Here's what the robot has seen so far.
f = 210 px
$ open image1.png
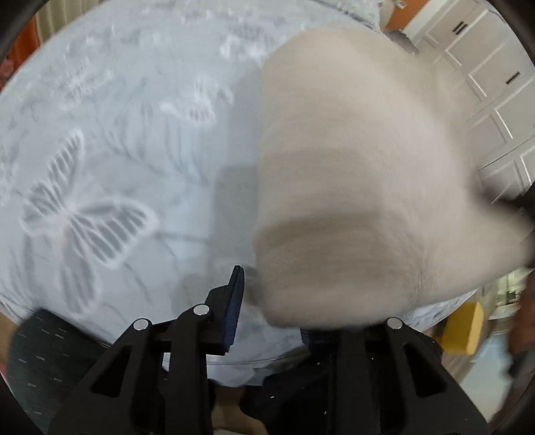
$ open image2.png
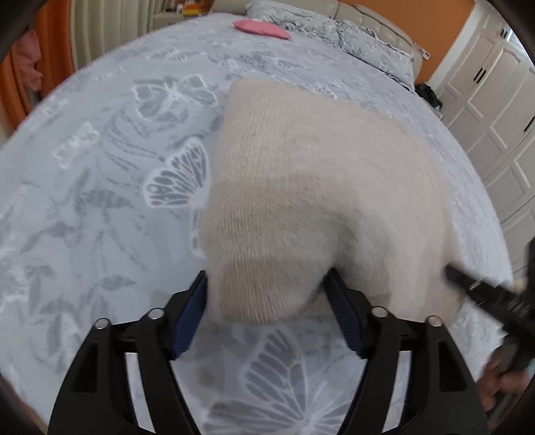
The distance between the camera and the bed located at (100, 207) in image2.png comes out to 5.2 inches.
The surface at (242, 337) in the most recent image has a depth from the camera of 4.8 inches.
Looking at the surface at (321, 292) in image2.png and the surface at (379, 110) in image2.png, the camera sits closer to the surface at (321, 292) in image2.png.
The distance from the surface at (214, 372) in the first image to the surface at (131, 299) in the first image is 3.1 inches.
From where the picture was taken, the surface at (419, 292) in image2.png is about 4.5 inches away.
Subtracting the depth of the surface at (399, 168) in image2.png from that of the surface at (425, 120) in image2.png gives 19.9 inches.
